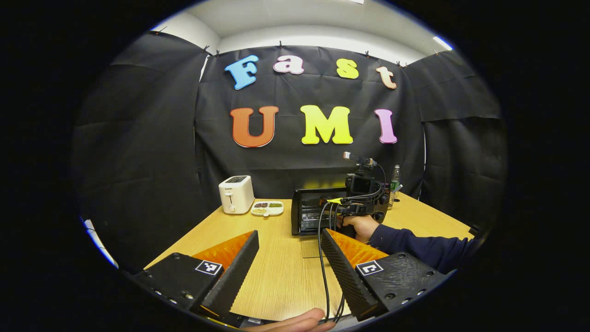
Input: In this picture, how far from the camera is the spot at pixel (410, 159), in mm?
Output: About 846 millimeters.
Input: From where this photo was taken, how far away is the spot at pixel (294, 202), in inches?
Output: About 16.1 inches.
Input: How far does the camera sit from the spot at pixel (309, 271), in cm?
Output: About 27.3 centimeters.
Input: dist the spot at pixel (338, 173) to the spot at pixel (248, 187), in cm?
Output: About 54.3 centimeters.
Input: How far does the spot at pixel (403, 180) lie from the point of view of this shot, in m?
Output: About 0.866 meters.
